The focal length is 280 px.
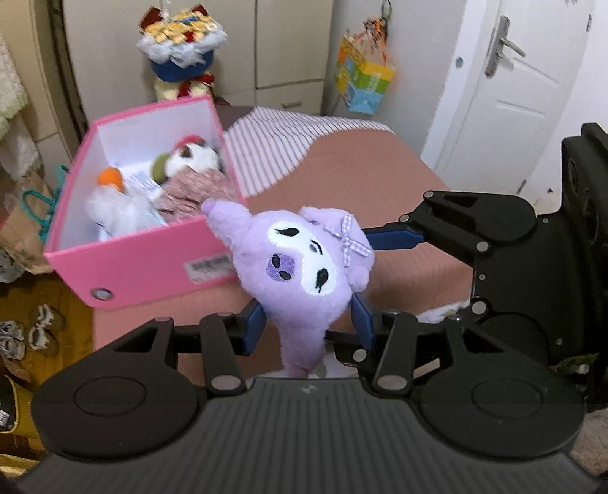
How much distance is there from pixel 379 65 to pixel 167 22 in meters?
0.66

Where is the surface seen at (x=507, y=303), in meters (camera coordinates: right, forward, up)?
(0.100, 0.113, -0.035)

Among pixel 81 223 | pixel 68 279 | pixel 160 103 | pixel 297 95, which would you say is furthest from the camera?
pixel 297 95

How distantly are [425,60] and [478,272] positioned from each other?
0.81m

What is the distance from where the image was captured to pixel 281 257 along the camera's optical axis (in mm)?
140

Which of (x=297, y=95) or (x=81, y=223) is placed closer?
(x=81, y=223)

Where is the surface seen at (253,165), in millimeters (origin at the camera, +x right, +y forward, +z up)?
(-89, 456, 114)

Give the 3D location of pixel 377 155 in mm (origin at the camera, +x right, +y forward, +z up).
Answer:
(136, 522, 152)

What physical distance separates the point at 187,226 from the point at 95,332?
0.19m

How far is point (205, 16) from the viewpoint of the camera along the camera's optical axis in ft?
2.03

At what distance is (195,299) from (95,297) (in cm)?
11.6

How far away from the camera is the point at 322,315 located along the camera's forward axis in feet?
0.44

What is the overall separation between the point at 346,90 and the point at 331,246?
36.35 inches

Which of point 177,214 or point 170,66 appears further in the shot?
point 170,66

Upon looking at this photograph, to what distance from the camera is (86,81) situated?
0.65 m

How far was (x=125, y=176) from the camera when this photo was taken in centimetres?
40.6

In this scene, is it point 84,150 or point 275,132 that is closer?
point 84,150

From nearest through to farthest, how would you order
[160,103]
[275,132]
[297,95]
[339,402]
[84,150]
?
[339,402] < [84,150] < [160,103] < [275,132] < [297,95]

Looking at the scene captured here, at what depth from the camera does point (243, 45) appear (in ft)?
2.94

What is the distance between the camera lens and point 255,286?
0.14 meters

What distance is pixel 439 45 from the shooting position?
61.0cm

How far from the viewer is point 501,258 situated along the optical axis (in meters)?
0.13

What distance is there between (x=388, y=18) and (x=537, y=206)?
133.6 centimetres
